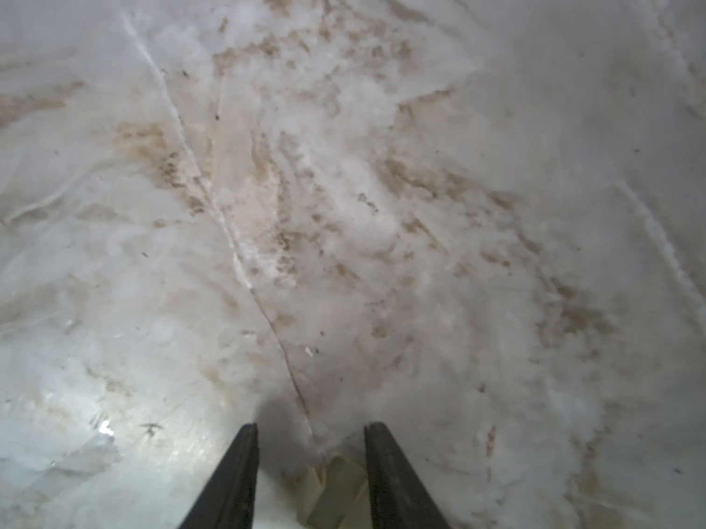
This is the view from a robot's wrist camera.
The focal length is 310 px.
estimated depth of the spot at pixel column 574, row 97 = 10.5 centimeters
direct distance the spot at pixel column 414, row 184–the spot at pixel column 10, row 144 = 12.5 centimeters
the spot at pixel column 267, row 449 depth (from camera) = 9.5 centimeters
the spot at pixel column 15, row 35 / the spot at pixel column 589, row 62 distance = 17.6 centimeters
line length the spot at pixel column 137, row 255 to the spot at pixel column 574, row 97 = 14.1 centimeters
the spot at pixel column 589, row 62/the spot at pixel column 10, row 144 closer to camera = the spot at pixel column 10, row 144
